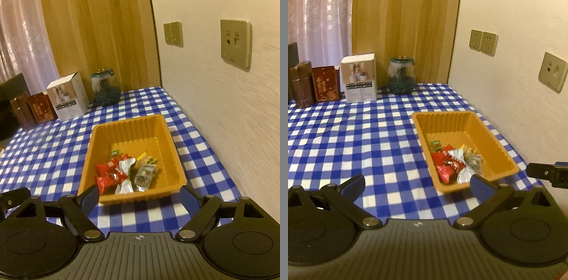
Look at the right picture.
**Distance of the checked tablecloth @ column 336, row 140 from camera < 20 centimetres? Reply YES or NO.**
NO

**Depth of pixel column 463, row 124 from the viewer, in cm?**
52.9 centimetres

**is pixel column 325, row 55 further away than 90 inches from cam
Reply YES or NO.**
NO

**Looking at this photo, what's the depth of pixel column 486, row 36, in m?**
0.508 metres

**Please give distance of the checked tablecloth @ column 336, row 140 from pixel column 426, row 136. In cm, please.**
28.4 centimetres

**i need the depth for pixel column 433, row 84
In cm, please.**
84.3 centimetres

